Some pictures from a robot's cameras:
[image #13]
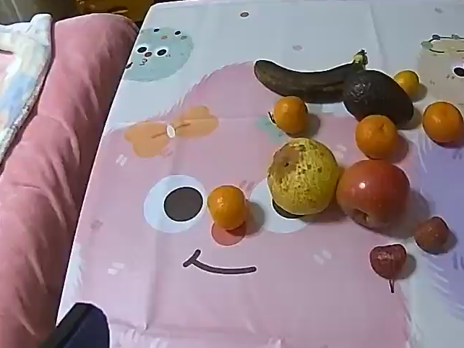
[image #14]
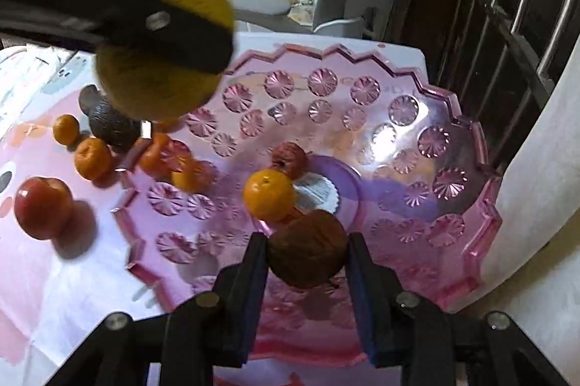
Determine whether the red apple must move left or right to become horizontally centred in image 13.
left

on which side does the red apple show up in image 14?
left

